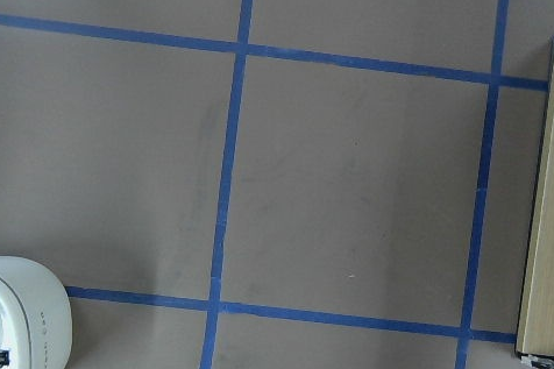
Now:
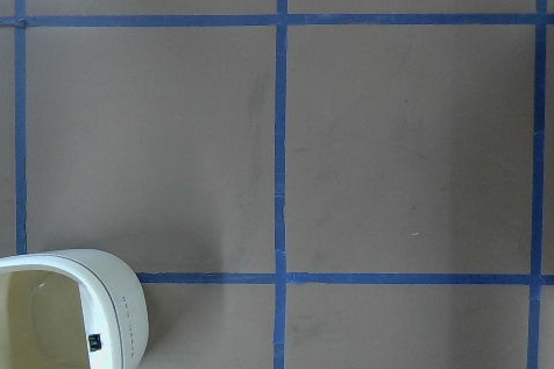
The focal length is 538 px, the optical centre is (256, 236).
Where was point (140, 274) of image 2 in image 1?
[69, 287]
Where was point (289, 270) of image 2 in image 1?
[223, 299]
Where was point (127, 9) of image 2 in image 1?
[86, 18]
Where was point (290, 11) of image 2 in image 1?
[251, 41]
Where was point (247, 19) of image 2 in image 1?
[207, 43]
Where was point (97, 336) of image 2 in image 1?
[5, 353]
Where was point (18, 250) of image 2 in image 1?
out of view
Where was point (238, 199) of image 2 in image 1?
[178, 222]
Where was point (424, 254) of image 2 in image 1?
[358, 297]
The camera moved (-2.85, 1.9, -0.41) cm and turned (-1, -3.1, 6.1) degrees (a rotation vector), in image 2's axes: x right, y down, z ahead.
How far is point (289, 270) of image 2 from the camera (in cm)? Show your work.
Match in image 1: (223, 299)
Lens distortion: small
Corrected for the turn = (223, 299) rotated by (1, 3.1, -6.1) degrees = (258, 291)
Parallax in x = 258 - 289 = -31 px
Pixels from centre = 258 - 256 = 2 px
Depth = (focal length * move right - pixels from centre * move ahead) / parallax = (538 * (-2.85) - 2 * (-0.41)) / (-31) = (-1533.3 - (-0.82)) / (-31) = -1532.48 / (-31) = 49.4 cm
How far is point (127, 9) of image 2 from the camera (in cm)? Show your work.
Match in image 1: (86, 18)
Lens distortion: small
Corrected for the turn = (86, 18) rotated by (1, 3.1, -6.1) degrees = (94, 28)
Parallax in x = 94 - 127 = -33 px
Pixels from centre = 94 - 256 = -162 px
Depth = (focal length * move right - pixels from centre * move ahead) / parallax = (538 * (-2.85) - (-162) * (-0.41)) / (-33) = (-1533.3 - 66.42) / (-33) = -1599.72 / (-33) = 48.5 cm
